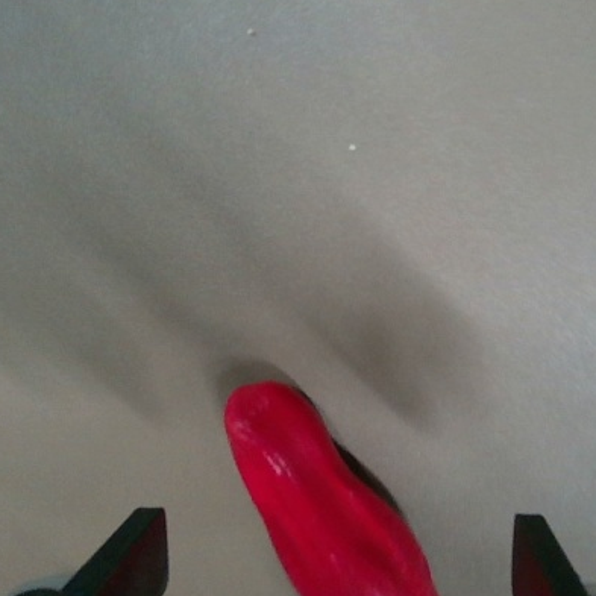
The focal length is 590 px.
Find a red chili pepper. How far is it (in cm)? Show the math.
Position in the image: (351, 557)
Edges: (288, 572), (393, 509)
Size in pixels = √((393 - 288)² + (572 - 509)²) = 122 px
True size ≈ 3.8 cm
Depth = focal length × true size / size in pixels = 590 × 3.8 / 122 = 18.4 cm
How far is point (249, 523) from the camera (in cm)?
21.3
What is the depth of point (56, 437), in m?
0.208
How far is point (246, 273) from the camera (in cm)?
19.0
